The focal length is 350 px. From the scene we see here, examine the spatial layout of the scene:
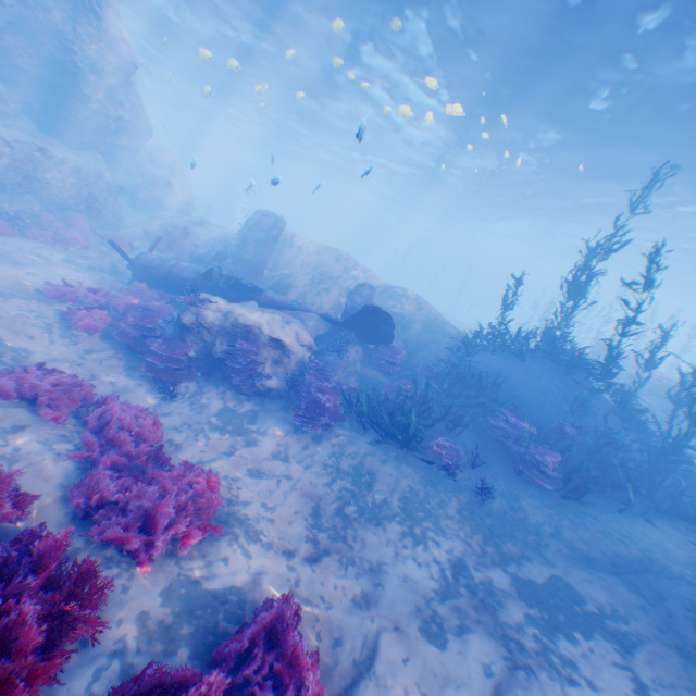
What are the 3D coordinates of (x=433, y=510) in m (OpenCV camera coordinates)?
(1.83, 3.48, 7.45)

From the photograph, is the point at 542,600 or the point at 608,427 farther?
the point at 608,427

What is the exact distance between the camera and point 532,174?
984 inches

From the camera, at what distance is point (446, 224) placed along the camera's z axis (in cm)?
5772

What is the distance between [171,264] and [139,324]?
453 centimetres

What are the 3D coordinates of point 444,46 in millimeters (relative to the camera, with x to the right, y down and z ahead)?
(4114, -12899, 14875)

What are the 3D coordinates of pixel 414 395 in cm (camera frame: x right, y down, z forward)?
(214, 151, 1113)

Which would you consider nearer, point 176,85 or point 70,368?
point 70,368

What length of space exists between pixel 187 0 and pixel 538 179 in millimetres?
24363

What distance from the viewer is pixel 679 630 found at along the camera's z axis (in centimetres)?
515

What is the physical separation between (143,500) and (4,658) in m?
2.75

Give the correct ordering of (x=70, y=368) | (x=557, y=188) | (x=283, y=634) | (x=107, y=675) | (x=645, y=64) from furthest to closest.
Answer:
1. (x=557, y=188)
2. (x=645, y=64)
3. (x=70, y=368)
4. (x=283, y=634)
5. (x=107, y=675)

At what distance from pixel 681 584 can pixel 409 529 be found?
4.68 m

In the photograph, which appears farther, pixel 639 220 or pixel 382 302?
pixel 639 220

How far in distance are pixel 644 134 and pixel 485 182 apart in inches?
589

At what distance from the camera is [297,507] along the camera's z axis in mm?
7211

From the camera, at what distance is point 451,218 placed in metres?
50.8

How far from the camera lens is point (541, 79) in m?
14.8

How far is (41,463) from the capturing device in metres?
5.16

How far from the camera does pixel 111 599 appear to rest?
3814 millimetres

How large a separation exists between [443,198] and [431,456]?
3901cm

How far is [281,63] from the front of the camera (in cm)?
2175

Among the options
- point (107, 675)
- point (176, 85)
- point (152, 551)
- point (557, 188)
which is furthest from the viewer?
point (176, 85)
